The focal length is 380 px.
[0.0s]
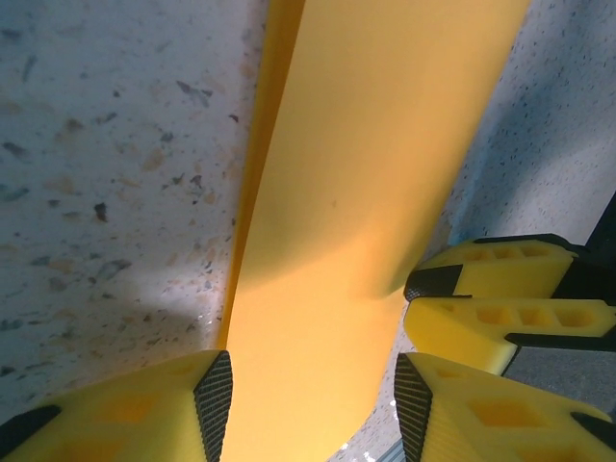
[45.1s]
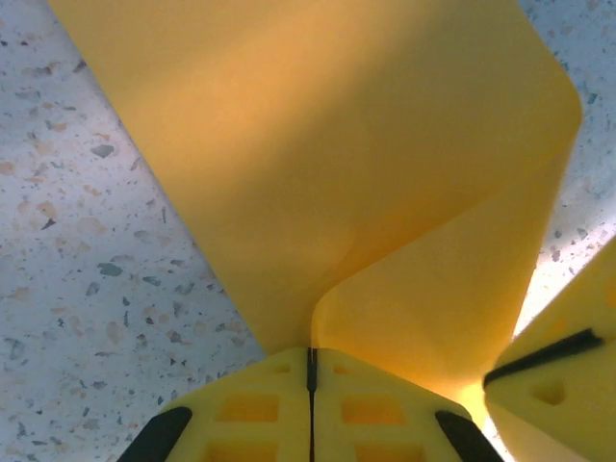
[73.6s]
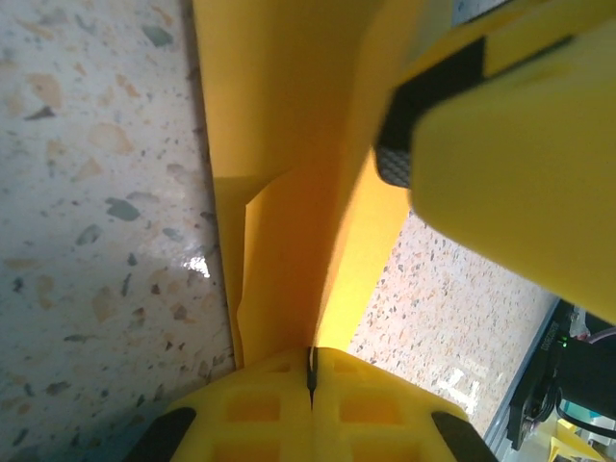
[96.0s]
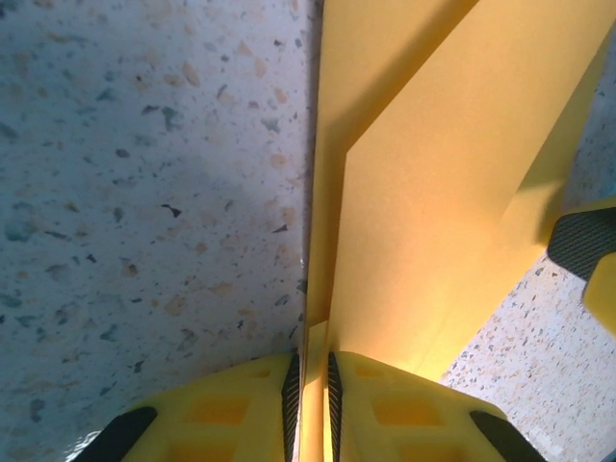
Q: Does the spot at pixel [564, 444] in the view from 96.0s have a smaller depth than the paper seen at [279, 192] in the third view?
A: Nope
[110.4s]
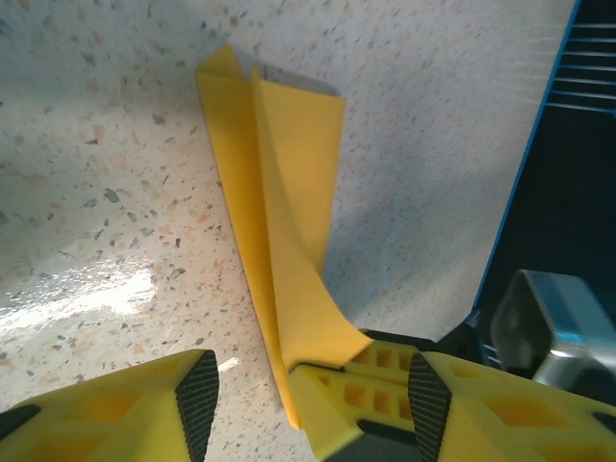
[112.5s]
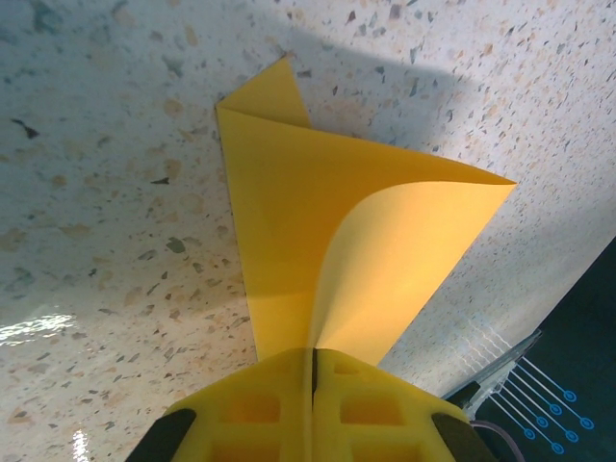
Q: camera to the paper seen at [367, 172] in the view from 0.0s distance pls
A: 0.107 metres
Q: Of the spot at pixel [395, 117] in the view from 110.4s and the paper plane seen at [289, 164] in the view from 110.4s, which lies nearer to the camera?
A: The paper plane seen at [289, 164] in the view from 110.4s
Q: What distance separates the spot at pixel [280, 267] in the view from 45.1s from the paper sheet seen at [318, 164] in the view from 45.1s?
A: 0.026 metres
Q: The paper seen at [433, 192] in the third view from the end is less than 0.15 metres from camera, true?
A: Yep
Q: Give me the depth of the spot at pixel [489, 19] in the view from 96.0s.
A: 0.077 metres
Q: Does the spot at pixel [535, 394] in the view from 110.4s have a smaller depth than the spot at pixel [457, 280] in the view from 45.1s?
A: Yep
